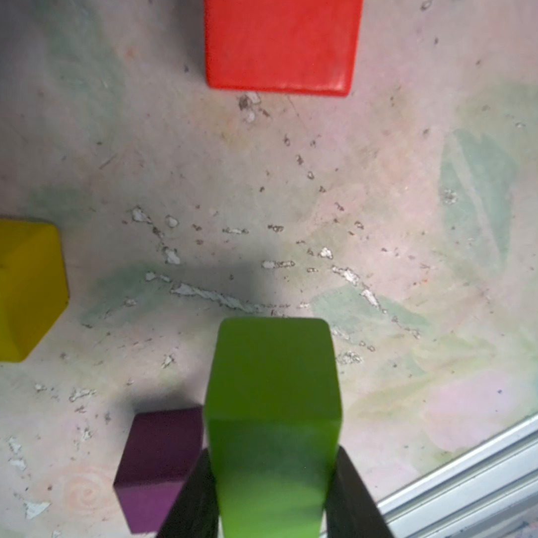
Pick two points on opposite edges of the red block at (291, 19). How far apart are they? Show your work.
True span ≈ 2.8 cm
Endpoints: (204, 19), (361, 19)
Span in the image = 361 − 204 = 157 px
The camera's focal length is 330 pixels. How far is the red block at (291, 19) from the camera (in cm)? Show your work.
Distance = focal length × true span ÷ span in the image = 330 × 2.8 ÷ 157 = 5.9 cm
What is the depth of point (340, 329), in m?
0.126
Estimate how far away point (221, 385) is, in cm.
7.5
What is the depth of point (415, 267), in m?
0.118
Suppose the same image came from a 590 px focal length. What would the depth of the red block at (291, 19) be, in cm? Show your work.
Distance = focal length × true span ÷ span in the image = 590 × 2.8 ÷ 157 = 10.5 cm
